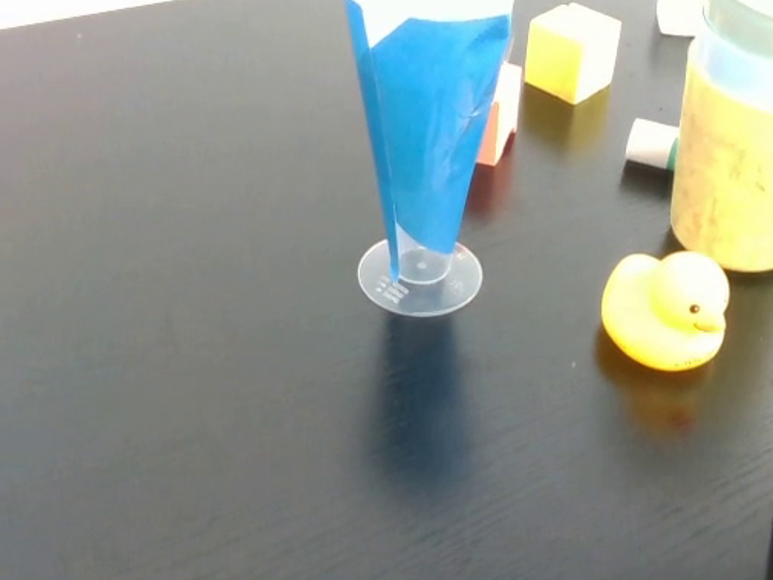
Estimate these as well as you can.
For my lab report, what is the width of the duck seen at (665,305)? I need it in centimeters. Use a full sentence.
Edge to edge, the duck seen at (665,305) spans 4.9 cm.
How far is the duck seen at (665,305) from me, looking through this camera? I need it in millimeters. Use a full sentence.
The duck seen at (665,305) lies at roughly 354 mm from the camera.
